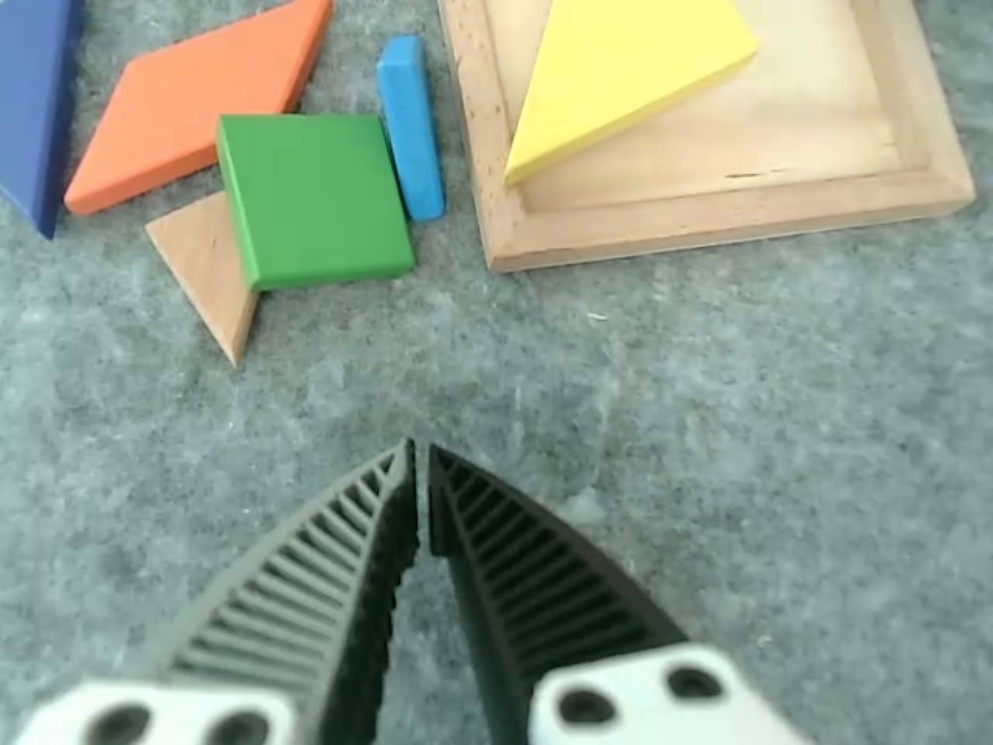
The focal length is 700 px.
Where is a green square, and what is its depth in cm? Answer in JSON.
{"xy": [312, 199], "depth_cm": 15.2}
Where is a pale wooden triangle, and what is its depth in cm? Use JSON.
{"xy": [210, 272], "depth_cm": 15.3}
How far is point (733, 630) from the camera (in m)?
0.156
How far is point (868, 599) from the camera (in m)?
0.160
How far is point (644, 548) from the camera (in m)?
0.156
